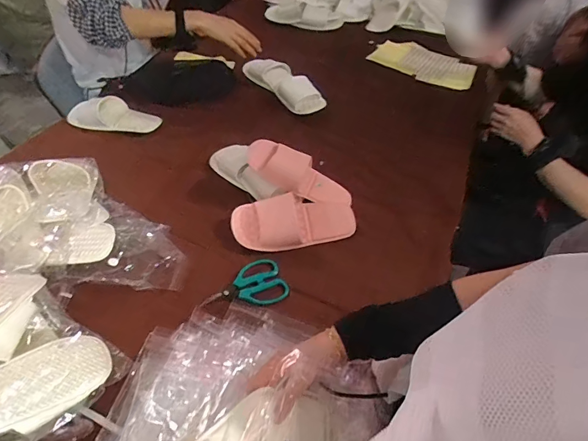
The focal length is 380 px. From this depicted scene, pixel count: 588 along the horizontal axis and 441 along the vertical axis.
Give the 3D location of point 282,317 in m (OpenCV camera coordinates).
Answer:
(-0.019, 0.158, 0.621)

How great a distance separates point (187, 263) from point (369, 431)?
16.10 inches

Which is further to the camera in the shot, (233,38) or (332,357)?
(233,38)

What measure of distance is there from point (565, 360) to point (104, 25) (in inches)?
43.96

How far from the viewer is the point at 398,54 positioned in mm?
1275

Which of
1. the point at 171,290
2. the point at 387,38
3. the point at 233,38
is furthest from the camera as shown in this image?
the point at 387,38

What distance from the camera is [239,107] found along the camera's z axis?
1.014 meters

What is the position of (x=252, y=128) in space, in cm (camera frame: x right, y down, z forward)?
(-11.1, -24.7, 102.1)

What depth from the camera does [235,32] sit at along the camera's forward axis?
39.54 inches

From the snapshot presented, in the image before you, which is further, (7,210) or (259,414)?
(7,210)

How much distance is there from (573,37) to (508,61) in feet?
1.720

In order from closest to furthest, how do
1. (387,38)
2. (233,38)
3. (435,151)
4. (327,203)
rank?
(327,203), (233,38), (435,151), (387,38)

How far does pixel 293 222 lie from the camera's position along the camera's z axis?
0.728m

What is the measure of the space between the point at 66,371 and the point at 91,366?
0.094 ft

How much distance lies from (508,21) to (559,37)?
223 millimetres

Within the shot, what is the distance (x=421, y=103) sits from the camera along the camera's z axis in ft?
3.835

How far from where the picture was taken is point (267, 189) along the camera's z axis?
75.8 centimetres

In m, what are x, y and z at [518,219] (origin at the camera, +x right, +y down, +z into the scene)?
(0.643, -0.002, 1.092)

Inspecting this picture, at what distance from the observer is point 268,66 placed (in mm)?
1082

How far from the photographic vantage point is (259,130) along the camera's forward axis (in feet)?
3.339

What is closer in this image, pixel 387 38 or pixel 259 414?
pixel 259 414

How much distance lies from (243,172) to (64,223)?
326 mm

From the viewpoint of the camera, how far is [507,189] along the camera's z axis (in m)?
1.073
